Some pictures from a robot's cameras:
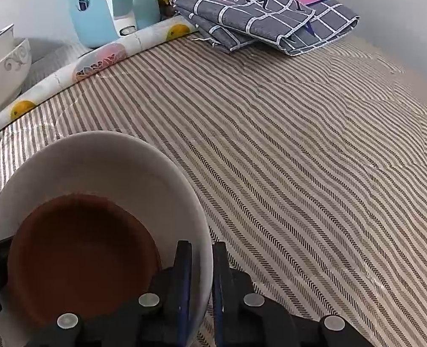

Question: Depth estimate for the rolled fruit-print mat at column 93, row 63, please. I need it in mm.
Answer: Roughly 298 mm.

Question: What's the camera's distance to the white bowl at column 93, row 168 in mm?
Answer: That's 131 mm.

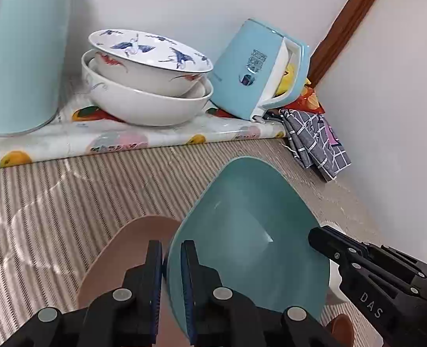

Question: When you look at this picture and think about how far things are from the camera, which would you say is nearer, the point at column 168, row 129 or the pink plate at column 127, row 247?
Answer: The pink plate at column 127, row 247, by the look of it.

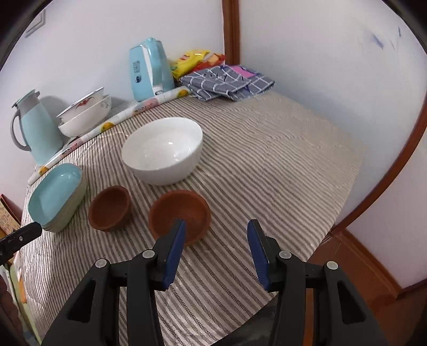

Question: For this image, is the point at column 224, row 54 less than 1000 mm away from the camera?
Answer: yes

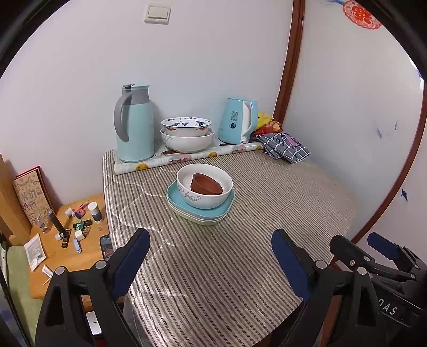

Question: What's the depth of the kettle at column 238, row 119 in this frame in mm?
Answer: Its depth is about 623 mm.

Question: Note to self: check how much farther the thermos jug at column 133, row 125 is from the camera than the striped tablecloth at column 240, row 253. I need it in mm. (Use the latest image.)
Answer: 111 mm behind.

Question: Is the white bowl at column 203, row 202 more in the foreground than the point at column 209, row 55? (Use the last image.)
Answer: yes

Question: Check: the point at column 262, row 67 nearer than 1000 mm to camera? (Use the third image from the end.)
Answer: yes

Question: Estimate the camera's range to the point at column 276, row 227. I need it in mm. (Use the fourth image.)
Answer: Estimated at 361 mm.

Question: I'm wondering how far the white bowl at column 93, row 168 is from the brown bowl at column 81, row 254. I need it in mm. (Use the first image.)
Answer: 46 mm

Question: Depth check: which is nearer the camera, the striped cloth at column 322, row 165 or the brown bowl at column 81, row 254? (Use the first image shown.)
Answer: The brown bowl is closer to the camera.

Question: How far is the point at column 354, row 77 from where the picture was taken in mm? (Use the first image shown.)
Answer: Roughly 293 mm.

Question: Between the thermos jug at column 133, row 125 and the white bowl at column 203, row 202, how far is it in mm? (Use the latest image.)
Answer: approx 306 mm

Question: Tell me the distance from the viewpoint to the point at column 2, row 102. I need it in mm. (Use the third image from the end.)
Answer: Close to 172 mm.

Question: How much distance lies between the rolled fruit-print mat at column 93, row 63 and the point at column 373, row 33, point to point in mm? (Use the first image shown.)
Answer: I get 541 mm.

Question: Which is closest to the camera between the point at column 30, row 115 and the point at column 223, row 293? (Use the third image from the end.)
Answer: Looks like the point at column 223, row 293.

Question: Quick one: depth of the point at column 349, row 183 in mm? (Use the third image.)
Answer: Roughly 231 mm from the viewpoint.

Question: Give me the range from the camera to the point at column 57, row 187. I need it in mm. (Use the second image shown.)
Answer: About 209 mm from the camera.

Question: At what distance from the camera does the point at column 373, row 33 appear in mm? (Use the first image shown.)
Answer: Around 427 mm.

